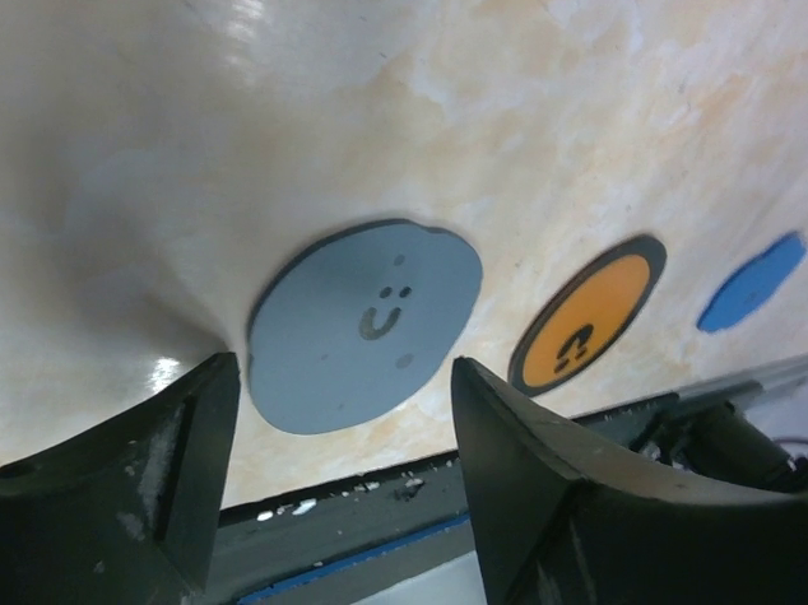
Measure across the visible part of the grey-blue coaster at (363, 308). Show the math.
True size ≈ 8.0 cm
Opposite edges: (263, 416), (448, 231)
Size in pixels = √((448 - 263)² + (416 - 231)²) = 262 px
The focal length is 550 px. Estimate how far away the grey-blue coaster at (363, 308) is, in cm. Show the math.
Depth = focal length · true size / size in pixels = 550 · 8.0 / 262 = 16.8 cm
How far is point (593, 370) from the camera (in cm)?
29.3
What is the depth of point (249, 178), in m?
0.119
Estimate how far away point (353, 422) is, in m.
0.200
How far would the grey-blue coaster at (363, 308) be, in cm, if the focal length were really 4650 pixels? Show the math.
Depth = focal length · true size / size in pixels = 4650 · 8.0 / 262 = 142.0 cm
